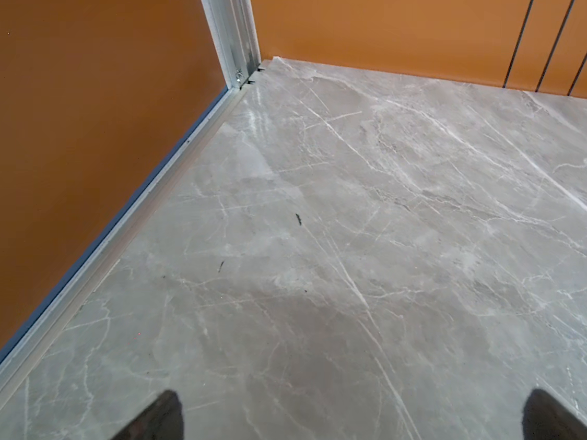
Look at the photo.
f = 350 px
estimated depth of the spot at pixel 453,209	26.8 cm
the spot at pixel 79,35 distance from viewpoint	30.1 cm
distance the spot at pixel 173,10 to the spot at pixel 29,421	34.4 cm
